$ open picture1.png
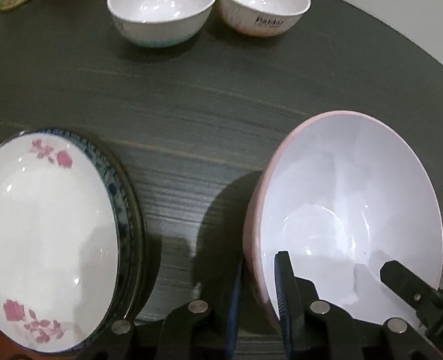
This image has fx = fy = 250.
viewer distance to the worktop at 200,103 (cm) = 23.1
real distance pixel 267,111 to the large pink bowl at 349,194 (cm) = 11.7
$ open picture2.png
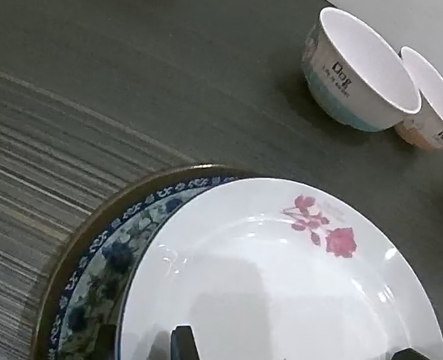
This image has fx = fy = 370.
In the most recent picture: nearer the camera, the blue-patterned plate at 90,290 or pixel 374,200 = blue-patterned plate at 90,290
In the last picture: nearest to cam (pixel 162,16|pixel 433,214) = pixel 162,16
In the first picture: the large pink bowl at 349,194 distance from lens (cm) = 16.8
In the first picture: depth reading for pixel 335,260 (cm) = 16.9
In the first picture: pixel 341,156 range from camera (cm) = 15.5
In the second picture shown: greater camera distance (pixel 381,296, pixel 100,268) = pixel 381,296
